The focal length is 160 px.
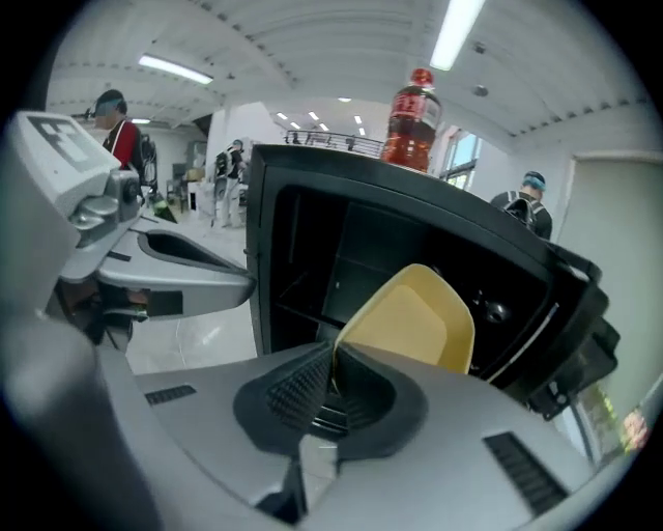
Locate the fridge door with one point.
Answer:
(575, 333)

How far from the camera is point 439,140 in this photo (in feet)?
16.316

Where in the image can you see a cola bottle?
(411, 119)

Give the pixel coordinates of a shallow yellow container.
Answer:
(414, 314)

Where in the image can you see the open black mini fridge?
[342,233]
